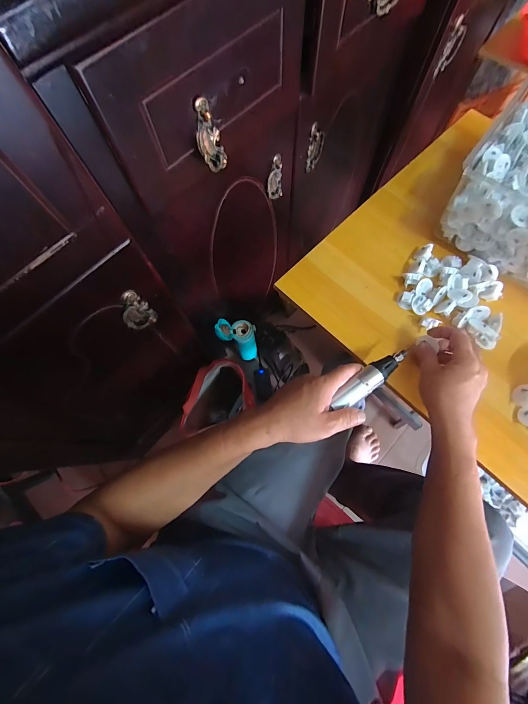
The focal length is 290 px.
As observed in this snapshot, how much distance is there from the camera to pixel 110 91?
25.6 cm

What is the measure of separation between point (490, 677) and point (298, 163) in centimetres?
71.9

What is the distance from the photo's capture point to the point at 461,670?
253mm

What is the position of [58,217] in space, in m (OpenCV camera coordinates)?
(-0.181, -0.118, 0.255)

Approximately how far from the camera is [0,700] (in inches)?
6.06

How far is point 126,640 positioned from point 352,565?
1.187 feet

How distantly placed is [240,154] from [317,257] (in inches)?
7.78

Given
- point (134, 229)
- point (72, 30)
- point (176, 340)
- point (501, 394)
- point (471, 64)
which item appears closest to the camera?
point (72, 30)

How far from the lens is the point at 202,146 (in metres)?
0.343

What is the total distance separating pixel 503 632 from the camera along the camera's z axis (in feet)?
0.880

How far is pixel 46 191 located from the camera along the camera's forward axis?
23.5cm

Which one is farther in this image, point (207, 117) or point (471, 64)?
point (471, 64)

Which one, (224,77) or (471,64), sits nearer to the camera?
(224,77)

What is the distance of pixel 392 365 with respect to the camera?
0.392 m

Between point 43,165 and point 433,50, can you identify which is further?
point 433,50

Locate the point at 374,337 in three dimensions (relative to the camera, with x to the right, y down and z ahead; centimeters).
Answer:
(17.8, -2.3, 46.7)

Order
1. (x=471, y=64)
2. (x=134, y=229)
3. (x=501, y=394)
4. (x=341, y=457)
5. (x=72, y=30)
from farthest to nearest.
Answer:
(x=471, y=64) > (x=341, y=457) > (x=501, y=394) > (x=134, y=229) > (x=72, y=30)

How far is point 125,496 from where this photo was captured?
32.5 cm

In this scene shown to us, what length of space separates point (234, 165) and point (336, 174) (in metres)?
0.374

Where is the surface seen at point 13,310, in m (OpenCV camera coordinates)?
(-0.249, -0.042, 0.288)

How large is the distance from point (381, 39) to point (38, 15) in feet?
1.695

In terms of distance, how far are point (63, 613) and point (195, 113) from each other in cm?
47.3

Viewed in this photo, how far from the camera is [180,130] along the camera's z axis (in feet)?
1.053
